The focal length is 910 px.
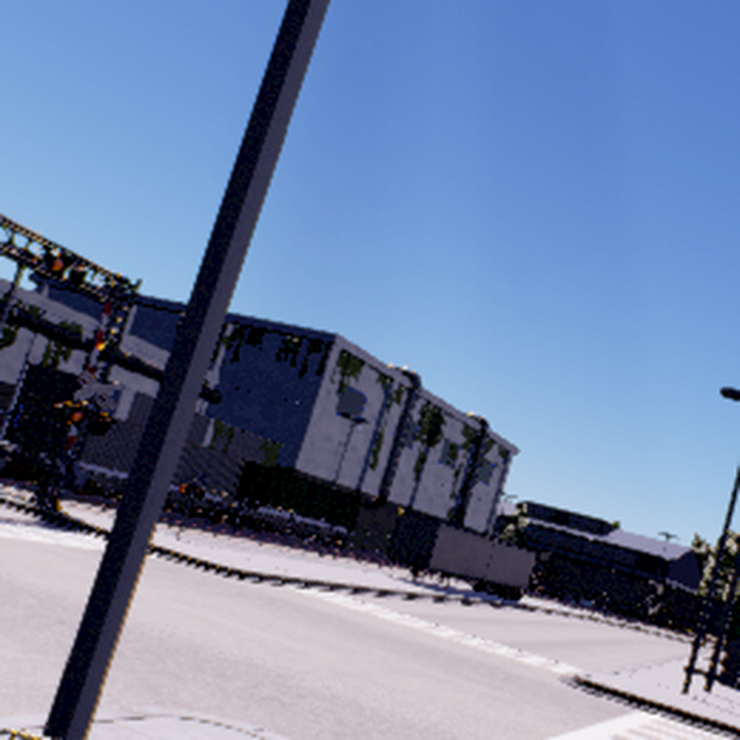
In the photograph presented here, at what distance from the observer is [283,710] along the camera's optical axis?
42.3 feet

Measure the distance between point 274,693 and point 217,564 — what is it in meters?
16.7

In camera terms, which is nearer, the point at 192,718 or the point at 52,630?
the point at 192,718

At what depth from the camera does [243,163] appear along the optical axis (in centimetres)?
642

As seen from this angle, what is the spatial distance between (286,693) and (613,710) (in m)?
10.3

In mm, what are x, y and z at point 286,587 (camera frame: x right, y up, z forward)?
(-2536, -7473, 31205)

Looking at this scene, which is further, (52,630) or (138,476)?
(52,630)

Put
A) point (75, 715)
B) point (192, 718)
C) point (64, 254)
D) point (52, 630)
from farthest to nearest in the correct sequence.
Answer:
1. point (64, 254)
2. point (52, 630)
3. point (192, 718)
4. point (75, 715)

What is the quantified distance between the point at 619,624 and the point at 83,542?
51.8 meters

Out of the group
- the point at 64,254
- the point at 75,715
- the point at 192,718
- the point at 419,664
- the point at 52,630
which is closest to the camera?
the point at 75,715

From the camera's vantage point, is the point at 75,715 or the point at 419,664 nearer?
the point at 75,715

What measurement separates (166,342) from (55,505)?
4760 centimetres

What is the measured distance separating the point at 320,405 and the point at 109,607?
66761 millimetres

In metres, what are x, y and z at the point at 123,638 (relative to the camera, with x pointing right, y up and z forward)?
(-3.77, -4.44, 15.48)

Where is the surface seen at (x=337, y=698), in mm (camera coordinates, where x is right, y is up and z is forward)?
(-434, -5324, 14542)

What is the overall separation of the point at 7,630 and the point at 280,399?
60.2 m

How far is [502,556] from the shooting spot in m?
57.0

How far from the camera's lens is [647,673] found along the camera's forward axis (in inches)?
1195

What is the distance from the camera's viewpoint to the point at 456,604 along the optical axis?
45.1m

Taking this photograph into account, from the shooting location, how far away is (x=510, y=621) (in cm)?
4276

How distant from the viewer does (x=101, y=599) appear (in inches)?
234

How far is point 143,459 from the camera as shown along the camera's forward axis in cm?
610

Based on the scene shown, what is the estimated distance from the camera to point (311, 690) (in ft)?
48.4
